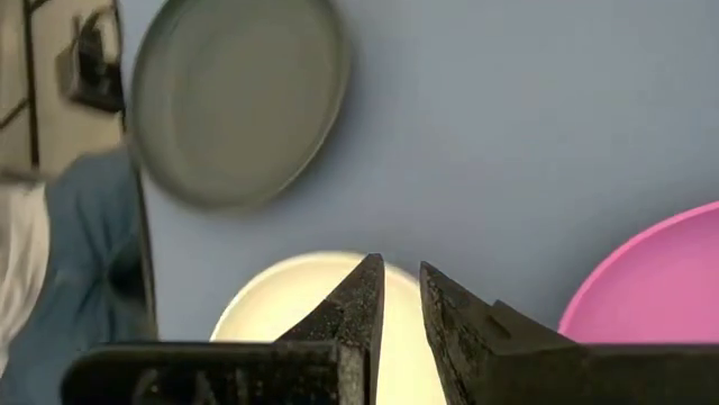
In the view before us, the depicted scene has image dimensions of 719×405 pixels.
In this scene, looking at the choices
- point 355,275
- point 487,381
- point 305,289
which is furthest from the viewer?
point 305,289

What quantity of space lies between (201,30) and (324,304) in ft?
1.025

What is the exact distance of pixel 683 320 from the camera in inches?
6.97

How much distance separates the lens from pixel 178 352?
0.035m

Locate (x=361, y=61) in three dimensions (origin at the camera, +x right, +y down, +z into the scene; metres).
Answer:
(0.000, -0.100, 0.254)

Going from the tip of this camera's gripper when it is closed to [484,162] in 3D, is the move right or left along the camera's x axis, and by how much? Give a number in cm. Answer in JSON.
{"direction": "right", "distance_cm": 6.5}

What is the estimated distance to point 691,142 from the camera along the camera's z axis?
183 mm

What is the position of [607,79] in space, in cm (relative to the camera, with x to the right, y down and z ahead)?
(13.6, -6.9, 19.8)

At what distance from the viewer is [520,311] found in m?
0.210

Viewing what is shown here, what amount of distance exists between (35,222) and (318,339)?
2.374 feet

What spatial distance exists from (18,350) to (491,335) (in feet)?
2.406

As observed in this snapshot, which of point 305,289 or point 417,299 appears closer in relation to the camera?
point 417,299

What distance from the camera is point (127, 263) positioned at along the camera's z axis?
0.626 metres

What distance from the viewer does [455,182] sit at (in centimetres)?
22.7

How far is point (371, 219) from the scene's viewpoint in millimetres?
247

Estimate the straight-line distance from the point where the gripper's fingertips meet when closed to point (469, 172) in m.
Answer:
0.133

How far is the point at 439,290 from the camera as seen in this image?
83mm

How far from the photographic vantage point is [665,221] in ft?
0.571

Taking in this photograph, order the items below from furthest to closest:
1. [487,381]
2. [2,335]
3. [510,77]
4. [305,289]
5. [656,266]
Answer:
[2,335], [305,289], [510,77], [656,266], [487,381]

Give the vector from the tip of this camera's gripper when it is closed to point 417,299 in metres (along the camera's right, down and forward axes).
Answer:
(0.025, 0.042, 0.120)

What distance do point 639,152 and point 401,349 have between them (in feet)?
0.580

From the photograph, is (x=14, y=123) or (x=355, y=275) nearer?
(x=355, y=275)

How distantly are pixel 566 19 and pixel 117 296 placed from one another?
2.315ft

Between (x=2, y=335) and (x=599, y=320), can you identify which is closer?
(x=599, y=320)

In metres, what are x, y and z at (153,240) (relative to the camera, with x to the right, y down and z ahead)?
(-0.186, 0.032, 0.323)

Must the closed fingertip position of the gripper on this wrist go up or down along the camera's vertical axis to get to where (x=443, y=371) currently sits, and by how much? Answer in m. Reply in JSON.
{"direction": "down", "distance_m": 0.020}

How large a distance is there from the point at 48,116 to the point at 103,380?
5.881 ft
